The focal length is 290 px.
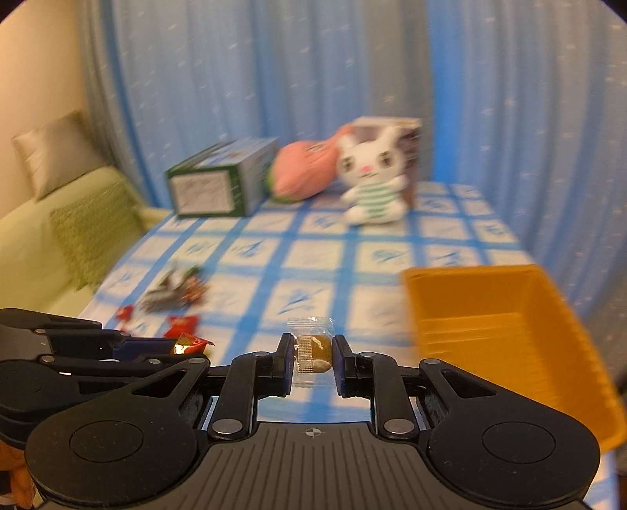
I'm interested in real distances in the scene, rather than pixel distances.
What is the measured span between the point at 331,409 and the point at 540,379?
0.253m

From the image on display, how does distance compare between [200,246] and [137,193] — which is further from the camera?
[137,193]

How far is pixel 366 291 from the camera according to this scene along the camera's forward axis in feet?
1.349

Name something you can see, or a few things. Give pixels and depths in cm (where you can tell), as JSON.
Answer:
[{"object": "clear-wrapped brown candy", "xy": [312, 351]}, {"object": "orange tray", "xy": [506, 334], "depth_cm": 31.7}]

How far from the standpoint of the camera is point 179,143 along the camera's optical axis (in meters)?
1.080

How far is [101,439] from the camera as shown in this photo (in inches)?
1.68

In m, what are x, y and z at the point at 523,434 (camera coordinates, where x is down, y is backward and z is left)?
(0.036, -0.045, -0.047)

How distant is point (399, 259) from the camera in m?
0.461

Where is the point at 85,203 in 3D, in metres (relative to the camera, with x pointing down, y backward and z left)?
(-0.298, -0.976, 0.986)

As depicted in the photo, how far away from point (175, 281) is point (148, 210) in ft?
3.436

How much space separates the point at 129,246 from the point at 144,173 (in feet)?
1.321

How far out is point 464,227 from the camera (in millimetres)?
521

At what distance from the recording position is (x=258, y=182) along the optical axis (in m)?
0.652

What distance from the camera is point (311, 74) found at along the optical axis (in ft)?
2.332

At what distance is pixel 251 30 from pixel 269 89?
0.220 metres

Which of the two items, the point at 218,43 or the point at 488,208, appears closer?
the point at 488,208

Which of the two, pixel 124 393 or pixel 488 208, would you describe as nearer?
pixel 124 393

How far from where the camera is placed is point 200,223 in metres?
0.630
